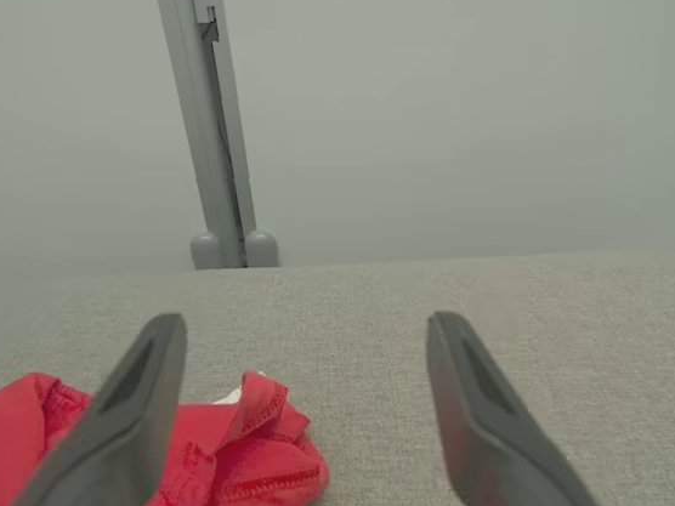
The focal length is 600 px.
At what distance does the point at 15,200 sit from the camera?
2.409ft

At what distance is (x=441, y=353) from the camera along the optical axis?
98 millimetres

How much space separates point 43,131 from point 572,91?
0.598m

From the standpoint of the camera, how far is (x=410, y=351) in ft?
1.068

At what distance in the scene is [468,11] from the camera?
621 mm

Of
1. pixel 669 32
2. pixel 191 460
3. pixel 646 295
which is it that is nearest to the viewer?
pixel 191 460

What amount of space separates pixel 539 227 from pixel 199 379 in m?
0.539

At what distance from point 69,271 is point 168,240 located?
0.149 m

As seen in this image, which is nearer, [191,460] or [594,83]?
[191,460]

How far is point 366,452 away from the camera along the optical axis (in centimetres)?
26.2

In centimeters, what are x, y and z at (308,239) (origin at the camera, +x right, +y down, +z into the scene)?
(-3.7, -1.7, 75.6)

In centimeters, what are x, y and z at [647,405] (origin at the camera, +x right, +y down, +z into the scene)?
(14.3, 7.1, 28.5)

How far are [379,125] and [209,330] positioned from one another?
1.310ft

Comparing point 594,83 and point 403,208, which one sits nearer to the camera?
point 594,83

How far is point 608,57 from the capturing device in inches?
25.20

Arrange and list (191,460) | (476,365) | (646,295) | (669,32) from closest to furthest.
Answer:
1. (476,365)
2. (191,460)
3. (646,295)
4. (669,32)

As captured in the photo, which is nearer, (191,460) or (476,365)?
(476,365)

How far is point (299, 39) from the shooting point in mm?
637

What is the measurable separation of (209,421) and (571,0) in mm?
578

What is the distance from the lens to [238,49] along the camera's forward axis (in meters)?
0.644

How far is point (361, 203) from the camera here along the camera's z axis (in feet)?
2.387

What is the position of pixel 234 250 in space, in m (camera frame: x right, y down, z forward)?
(-0.135, -0.003, 0.775)

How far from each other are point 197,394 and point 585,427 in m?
0.184
